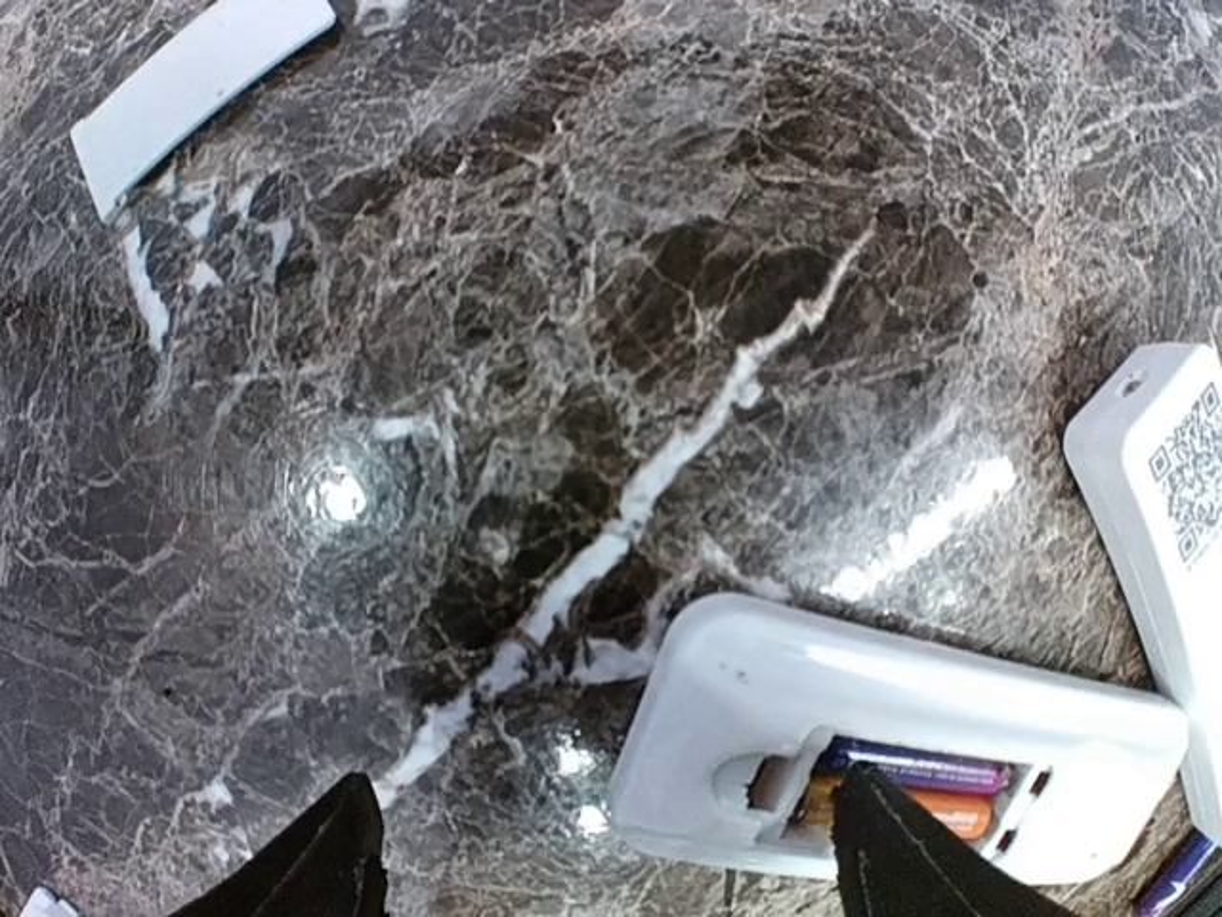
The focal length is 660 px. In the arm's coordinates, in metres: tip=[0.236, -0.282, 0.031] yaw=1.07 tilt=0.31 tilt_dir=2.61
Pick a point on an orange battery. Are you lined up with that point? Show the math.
Orange battery: at (965, 812)
Going straight down, the gripper lands at: (609, 791)
Error right in the image ≈ 0.065 m
Error up in the image ≈ -0.010 m
Image right, in the arm's axes = (cos(yaw), sin(yaw)) = (cos(1.07), sin(1.07)) = (0.480, 0.877)
Image up, in the arm's axes = (-sin(yaw), cos(yaw)) = (-0.877, 0.480)
Move = error right × image right + error up × image up = 0.065 × (0.480, 0.877) + (-0.010) × (-0.877, 0.480) = (0.040, 0.052) m
New position = tip + move = (0.236, -0.282) + (0.040, 0.052) = (0.276, -0.230) m
Length of the move = √(0.040² + 0.052²) = 0.066 m
Lined up (within 0.02 m)? 0.066 ≥ 0.02, so no
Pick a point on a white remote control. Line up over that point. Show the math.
White remote control: at (1142, 447)
Going straight down, the gripper lands at: (609, 791)
Error right in the image ≈ 0.094 m
Error up in the image ≈ 0.055 m
Image right, in the arm's axes = (cos(yaw), sin(yaw)) = (cos(1.07), sin(1.07)) = (0.480, 0.877)
Image up, in the arm's axes = (-sin(yaw), cos(yaw)) = (-0.877, 0.480)
Move = error right × image right + error up × image up = 0.094 × (0.480, 0.877) + 0.055 × (-0.877, 0.480) = (-0.003, 0.109) m
New position = tip + move = (0.236, -0.282) + (-0.003, 0.109) = (0.233, -0.173) m
Length of the move = √((-0.003)² + 0.109²) = 0.109 m
Already lined up (within 0.02 m)? 0.109 ≥ 0.02, so no
